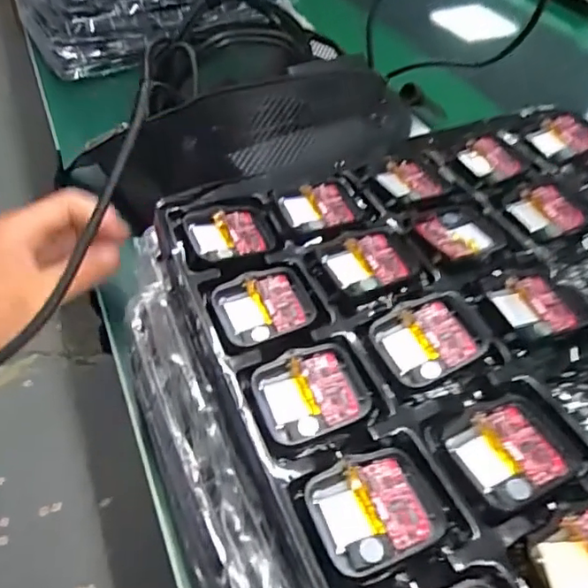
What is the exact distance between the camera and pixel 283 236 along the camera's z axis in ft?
0.950

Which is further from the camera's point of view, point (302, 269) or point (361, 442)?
point (302, 269)

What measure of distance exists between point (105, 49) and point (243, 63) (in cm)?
17.9

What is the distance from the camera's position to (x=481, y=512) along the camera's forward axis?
202 mm

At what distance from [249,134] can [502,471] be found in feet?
1.089

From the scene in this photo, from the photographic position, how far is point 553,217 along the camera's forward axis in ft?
1.019

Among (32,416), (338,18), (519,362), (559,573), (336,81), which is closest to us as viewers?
(559,573)

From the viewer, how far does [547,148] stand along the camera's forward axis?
0.353 m

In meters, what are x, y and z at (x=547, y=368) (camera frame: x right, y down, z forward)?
(0.107, 0.031, 0.245)

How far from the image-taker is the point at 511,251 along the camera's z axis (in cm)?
28.7

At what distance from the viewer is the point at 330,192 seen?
12.10 inches

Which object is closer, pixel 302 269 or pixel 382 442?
pixel 382 442

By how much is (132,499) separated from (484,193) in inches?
35.79

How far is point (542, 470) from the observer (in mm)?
214

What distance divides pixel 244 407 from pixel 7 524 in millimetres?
953

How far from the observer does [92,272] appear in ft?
1.168

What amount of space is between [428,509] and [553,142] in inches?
9.95

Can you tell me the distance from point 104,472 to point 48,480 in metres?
0.102

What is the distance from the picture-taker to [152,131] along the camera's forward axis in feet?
1.494

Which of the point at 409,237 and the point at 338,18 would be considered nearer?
the point at 409,237

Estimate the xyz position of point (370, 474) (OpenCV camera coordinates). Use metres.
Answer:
(0.028, 0.066, 0.214)

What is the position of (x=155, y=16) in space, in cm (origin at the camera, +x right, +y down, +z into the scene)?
(-14.7, -29.4, 57.5)

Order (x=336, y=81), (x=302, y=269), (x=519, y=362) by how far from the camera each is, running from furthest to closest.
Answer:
(x=336, y=81)
(x=302, y=269)
(x=519, y=362)
